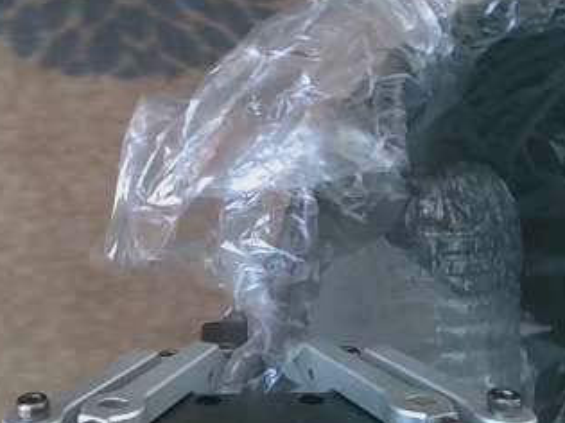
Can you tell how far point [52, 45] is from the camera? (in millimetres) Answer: ~561 mm
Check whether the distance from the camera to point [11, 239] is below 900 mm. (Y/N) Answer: Y
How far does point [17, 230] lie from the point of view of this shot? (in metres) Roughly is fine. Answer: ~0.48 m
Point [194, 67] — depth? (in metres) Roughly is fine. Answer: ~0.59 m
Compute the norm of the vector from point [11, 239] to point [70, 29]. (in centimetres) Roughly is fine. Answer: ~20 cm
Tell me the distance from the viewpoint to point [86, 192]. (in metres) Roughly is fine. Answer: ~0.51 m
